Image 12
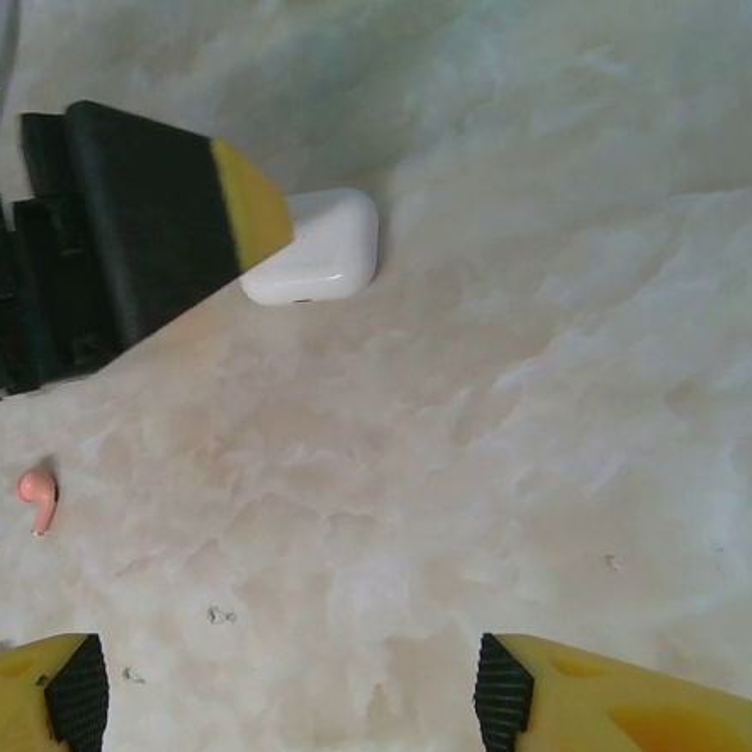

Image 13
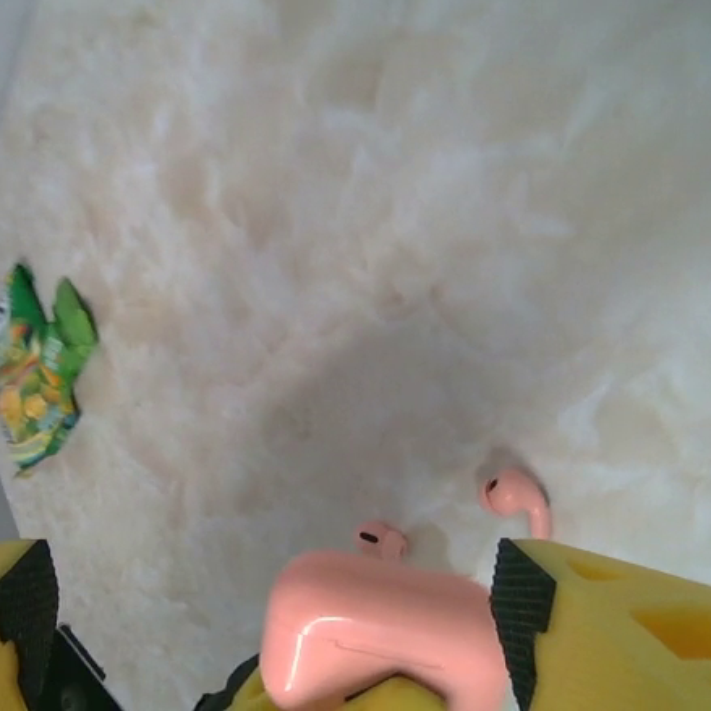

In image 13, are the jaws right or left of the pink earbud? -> Left.
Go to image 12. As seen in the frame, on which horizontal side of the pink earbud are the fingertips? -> Right.
